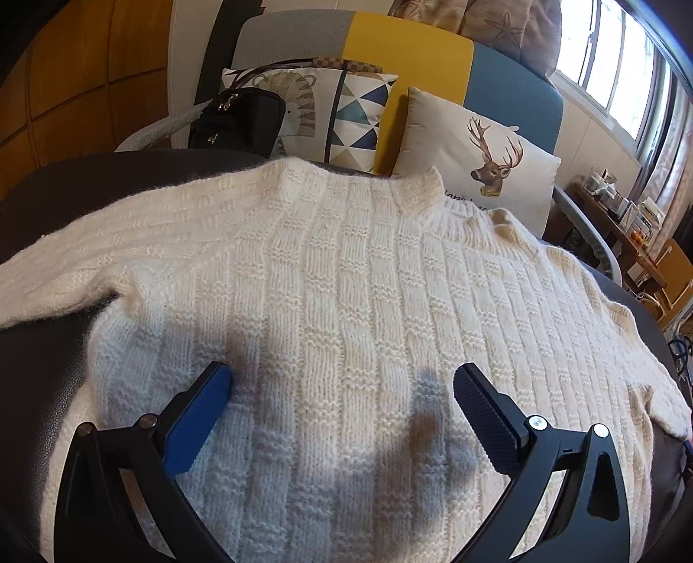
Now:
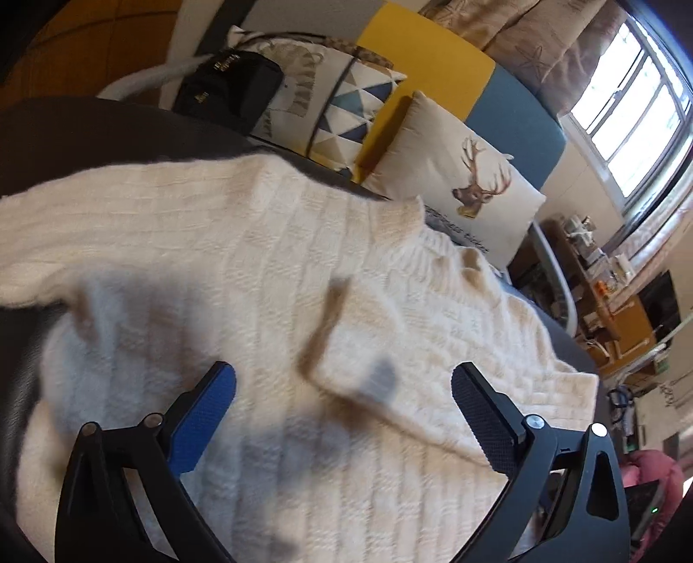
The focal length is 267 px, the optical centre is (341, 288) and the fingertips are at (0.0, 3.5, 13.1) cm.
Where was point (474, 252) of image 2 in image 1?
[502, 211]
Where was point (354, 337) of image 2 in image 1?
[400, 291]
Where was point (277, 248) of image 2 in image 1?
[312, 228]
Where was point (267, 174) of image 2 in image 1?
[291, 172]
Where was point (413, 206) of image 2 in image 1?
[430, 176]
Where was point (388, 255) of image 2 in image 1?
[418, 222]
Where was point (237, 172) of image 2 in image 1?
[263, 176]
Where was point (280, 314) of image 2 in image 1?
[323, 278]
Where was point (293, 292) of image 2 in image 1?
[333, 260]
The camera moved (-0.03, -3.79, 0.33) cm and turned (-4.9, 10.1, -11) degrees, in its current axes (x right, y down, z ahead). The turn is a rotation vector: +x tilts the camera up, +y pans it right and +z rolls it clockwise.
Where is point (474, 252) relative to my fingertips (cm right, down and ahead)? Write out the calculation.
In image 1: (502, 211)
Lens distortion: too large to triangulate
Estimated depth ≈ 27.2 cm
Right of the camera ≈ 15.0 cm
Down from the camera ≈ -4.0 cm
Offset = (right, down, depth) - fingertips = (15.0, -4.0, 27.2) - (0.0, 3.5, 13.1) = (15.0, -7.5, 14.1) cm
Is that point where the fingertips would close? no
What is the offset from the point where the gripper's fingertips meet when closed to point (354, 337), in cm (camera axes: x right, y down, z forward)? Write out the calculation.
In image 1: (400, 291)
Lens distortion: small
Corrected for the turn = (400, 291) rotated by (4.9, -10.1, 11) degrees = (353, 275)
Shift in y = 275 - 337 = -62 px
Pixels from centre = 275 - 288 = -13 px
Depth = (focal length * move down - pixels from centre * move ahead) / shift = (267 * (-3.79) - (-13) * 0.33) / (-62) = (-1011.93 - (-4.29)) / (-62) = -1007.64 / (-62) = 16.3 cm
Right of the camera = (x - centre x) * depth / focal length = (354 - 341) * 16.3 / 267 = 0.8 cm
Down from the camera = (y - centre y) * depth / focal length = (337 - 288) * 16.3 / 267 = 3.0 cm
Offset = (right, down, depth) - fingertips = (0.8, 3.0, 16.3) - (0.0, 3.5, 13.1) = (0.8, -0.5, 3.2) cm
Is that point where the fingertips would close? no
